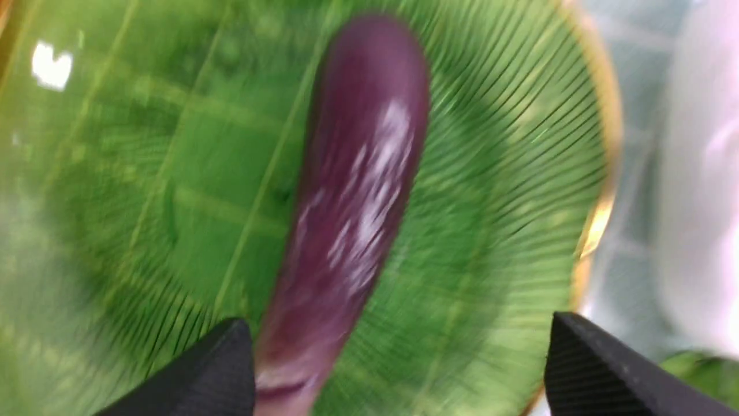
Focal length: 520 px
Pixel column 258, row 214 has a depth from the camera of 22.3 cm.
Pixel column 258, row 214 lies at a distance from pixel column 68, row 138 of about 8.9 cm.
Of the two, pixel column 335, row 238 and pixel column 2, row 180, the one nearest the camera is pixel column 335, row 238.
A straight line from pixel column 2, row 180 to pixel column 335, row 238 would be 14.5 cm long.
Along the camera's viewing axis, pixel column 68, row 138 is 22.7 cm out.
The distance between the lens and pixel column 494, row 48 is 20.1 cm.
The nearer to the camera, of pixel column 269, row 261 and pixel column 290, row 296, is pixel column 290, row 296.
